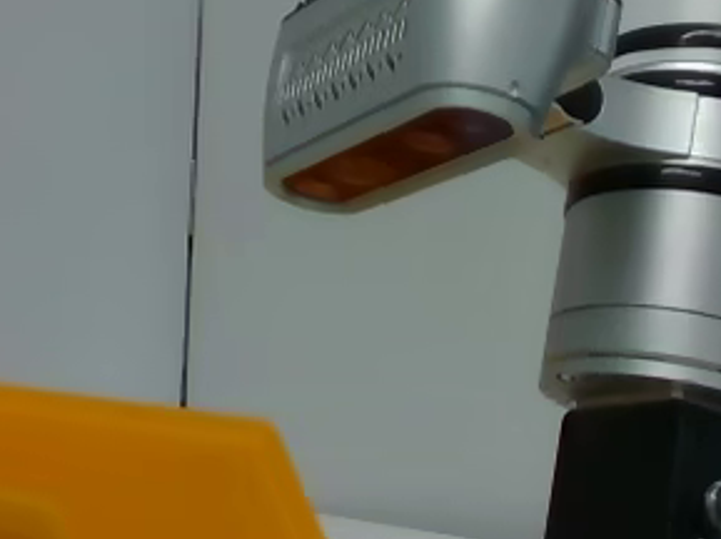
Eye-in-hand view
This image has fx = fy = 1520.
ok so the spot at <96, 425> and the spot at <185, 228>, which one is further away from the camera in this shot Of the spot at <96, 425> and the spot at <185, 228>, the one with the larger depth is the spot at <185, 228>.
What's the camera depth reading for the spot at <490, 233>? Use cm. The distance between the lens and the spot at <490, 233> is 85.5cm.
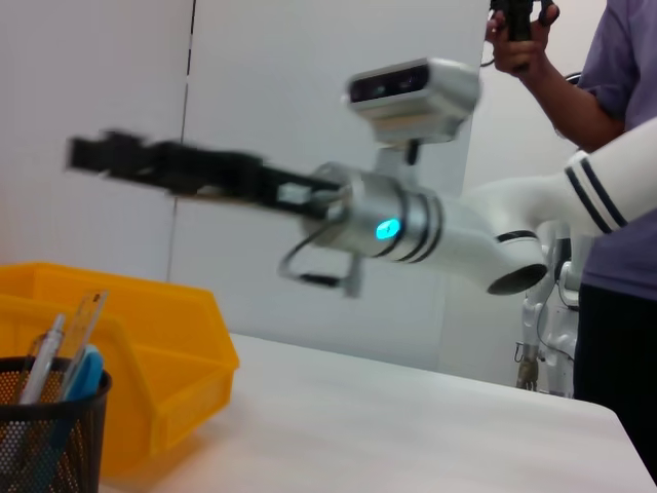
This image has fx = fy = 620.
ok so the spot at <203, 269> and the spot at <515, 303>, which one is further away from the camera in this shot Of the spot at <203, 269> and the spot at <515, 303>, the one with the larger depth is the spot at <515, 303>.
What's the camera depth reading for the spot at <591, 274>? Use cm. The distance between the lens and the spot at <591, 274> is 102.2cm.
